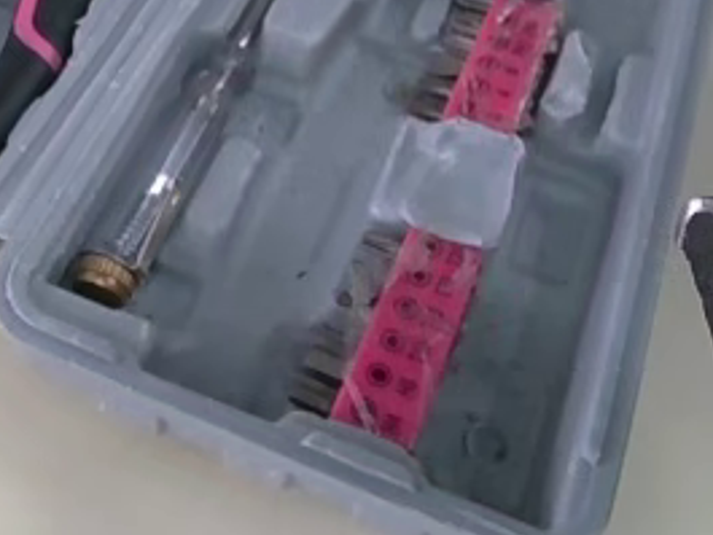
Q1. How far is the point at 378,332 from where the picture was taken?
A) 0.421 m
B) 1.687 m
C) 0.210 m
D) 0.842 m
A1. C

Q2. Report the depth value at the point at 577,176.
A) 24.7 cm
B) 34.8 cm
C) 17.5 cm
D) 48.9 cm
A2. A

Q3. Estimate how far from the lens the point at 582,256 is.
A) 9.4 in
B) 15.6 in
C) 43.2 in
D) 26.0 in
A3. A

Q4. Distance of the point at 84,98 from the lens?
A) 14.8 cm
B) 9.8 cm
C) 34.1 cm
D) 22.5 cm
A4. D

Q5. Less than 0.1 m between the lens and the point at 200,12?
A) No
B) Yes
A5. A

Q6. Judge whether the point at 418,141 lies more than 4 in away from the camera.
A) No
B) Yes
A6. B

